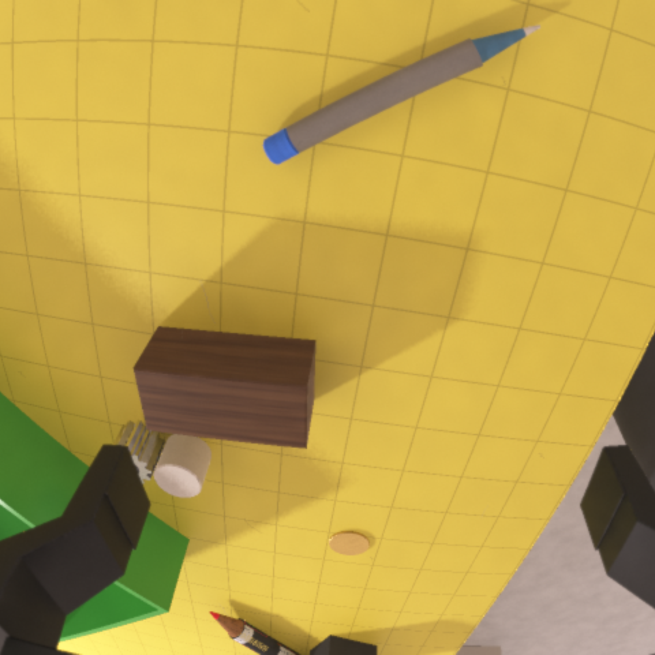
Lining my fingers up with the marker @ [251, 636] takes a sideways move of 91 mm left.
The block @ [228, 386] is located 104 mm from the end effector's fingertips.
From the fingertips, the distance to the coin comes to 214 mm.
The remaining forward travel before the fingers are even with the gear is 99 mm.
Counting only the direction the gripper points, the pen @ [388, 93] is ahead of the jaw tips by 100 mm.
